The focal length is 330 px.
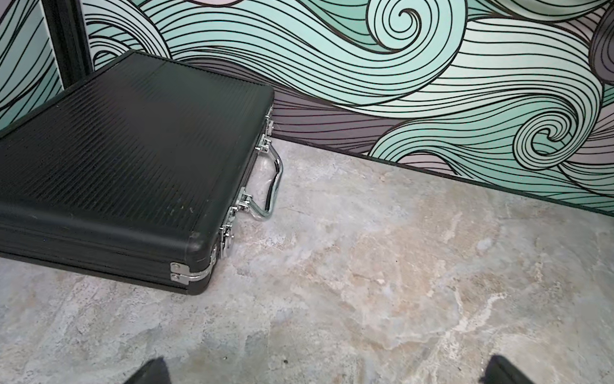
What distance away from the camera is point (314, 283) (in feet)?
1.06

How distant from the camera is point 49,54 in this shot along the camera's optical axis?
1.459 feet

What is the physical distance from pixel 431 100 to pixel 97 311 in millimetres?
465

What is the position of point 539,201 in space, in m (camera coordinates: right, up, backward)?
(0.378, -0.014, -0.510)

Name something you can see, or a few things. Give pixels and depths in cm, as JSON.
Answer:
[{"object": "black case", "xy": [107, 166], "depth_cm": 30.2}]

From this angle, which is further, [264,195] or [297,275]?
[264,195]

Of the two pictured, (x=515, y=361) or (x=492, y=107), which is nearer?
(x=515, y=361)

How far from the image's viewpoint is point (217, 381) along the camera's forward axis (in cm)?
25.0

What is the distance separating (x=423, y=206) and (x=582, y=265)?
0.22m

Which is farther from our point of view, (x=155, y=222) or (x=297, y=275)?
(x=297, y=275)

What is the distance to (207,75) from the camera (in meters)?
0.45

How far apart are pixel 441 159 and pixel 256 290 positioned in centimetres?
37.8

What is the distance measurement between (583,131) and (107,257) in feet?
2.14

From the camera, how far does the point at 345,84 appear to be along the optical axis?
0.48 m

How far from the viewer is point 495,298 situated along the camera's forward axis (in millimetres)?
348

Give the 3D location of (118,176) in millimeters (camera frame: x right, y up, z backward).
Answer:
(-163, 13, -295)

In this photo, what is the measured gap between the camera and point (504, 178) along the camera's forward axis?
0.54m

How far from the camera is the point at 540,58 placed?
17.12 inches
